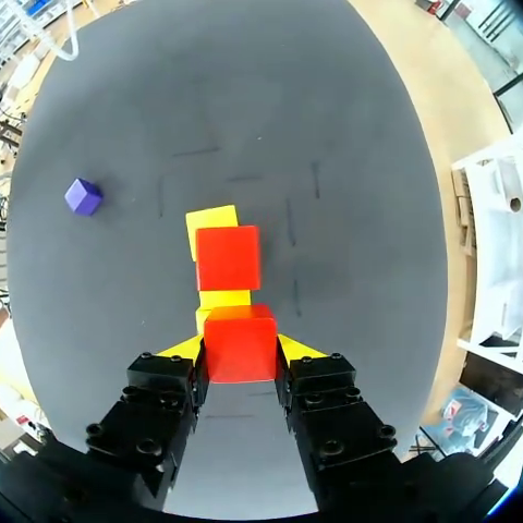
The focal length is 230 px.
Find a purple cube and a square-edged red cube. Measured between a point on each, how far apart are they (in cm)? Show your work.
Purple cube: pixel (84, 196), depth ≈ 19.5 cm
Square-edged red cube: pixel (227, 250), depth ≈ 10.6 cm
Offset across the image ≈ 17.7 cm
Depth offset = 19.5 − 10.6 = 8.9 cm
Total distance = √(offset across the image² + depth offset²) = √(17.7² + 8.9²) = 19.8 cm
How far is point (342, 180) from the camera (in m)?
0.223
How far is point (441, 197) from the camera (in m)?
0.221
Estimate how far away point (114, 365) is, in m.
0.223
